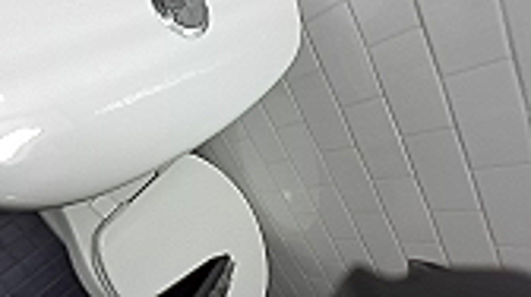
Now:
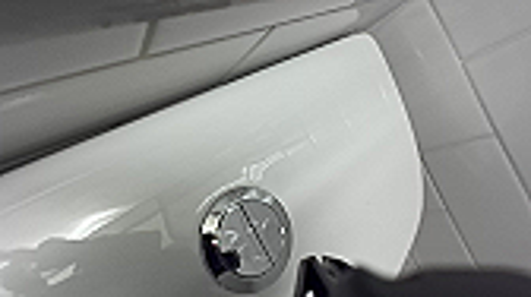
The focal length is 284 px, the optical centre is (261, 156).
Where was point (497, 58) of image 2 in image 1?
out of view
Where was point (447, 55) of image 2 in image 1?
out of view
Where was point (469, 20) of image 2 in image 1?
out of view
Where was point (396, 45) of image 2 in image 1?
out of view
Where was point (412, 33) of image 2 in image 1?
out of view
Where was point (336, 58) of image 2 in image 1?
out of view
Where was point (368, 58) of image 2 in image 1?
out of view
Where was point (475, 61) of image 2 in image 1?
out of view
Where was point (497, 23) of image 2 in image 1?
out of view
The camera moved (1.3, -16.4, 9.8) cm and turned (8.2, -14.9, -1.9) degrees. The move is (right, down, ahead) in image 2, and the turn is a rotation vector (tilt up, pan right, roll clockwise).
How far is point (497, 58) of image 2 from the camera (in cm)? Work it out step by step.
Same point in image 1: out of view, so can't triangulate
Depth by eye ≈ 28.1 cm
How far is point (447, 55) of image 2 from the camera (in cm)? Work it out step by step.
Same point in image 1: out of view, so can't triangulate
Depth by eye ≈ 30.9 cm
